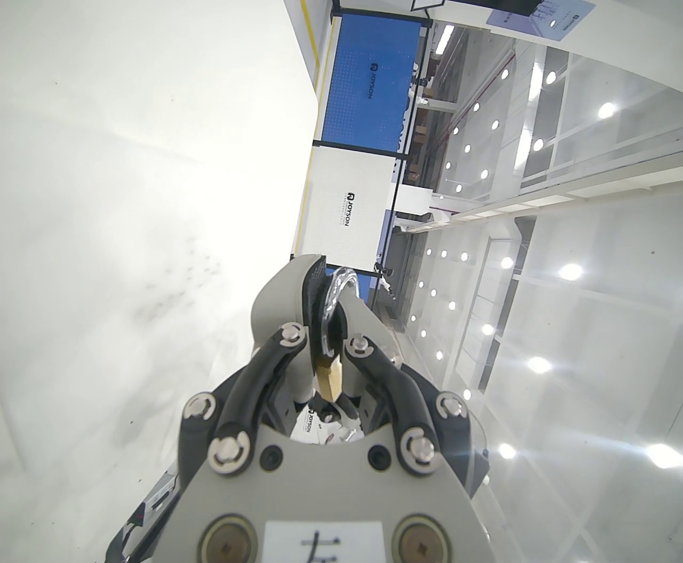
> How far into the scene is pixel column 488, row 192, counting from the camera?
That's 718.6 centimeters.
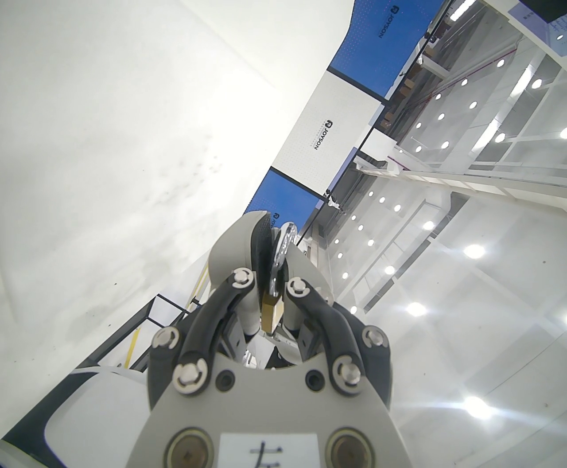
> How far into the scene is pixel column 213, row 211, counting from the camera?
That's 35.9 centimeters.
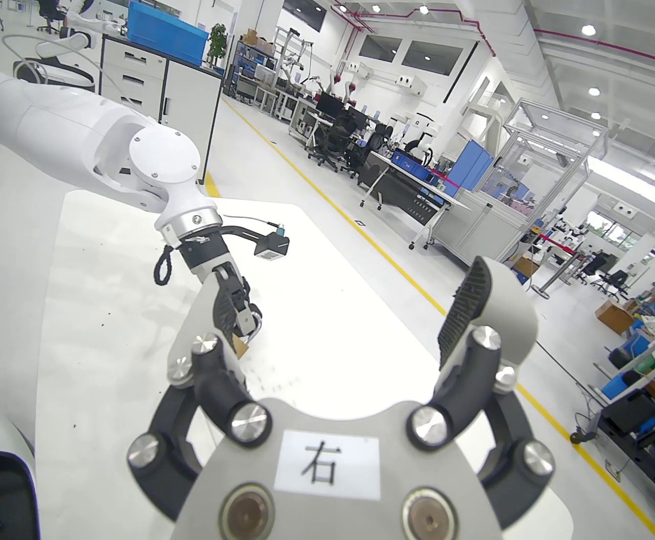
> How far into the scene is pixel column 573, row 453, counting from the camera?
That's 132.7 centimeters.
